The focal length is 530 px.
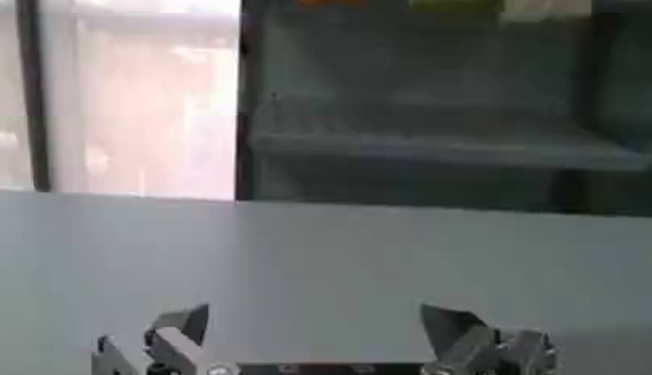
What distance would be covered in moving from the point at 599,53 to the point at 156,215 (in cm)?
134.0

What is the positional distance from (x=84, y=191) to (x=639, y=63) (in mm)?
1677

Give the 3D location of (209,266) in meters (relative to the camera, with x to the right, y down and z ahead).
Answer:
(-0.101, 0.068, 0.448)

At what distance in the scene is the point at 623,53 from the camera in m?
1.39

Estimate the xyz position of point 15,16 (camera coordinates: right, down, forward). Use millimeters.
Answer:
(-959, -526, 1548)

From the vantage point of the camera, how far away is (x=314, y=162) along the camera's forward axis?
151.7 centimetres

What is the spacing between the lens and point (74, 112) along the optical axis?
1.66m

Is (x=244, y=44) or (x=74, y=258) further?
(x=244, y=44)

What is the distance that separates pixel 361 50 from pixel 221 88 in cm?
46.6

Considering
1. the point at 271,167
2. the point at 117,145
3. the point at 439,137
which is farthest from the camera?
the point at 117,145

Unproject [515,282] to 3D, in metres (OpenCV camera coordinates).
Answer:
(0.164, 0.083, 0.475)

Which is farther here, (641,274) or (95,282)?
(641,274)

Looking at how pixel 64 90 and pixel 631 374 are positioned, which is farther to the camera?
pixel 64 90

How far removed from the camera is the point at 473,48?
4.877ft

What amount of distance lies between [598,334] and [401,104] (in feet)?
3.77

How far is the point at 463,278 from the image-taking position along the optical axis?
0.47 meters

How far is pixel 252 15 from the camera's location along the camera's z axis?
0.95 metres

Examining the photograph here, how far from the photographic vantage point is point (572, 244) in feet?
1.86

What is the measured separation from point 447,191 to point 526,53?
0.44 m

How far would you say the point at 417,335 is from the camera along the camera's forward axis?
0.38m

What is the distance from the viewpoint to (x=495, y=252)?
53.1cm

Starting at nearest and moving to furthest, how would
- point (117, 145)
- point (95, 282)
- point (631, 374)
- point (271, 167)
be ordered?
point (631, 374), point (95, 282), point (271, 167), point (117, 145)

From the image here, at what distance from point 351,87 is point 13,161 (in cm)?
117.4
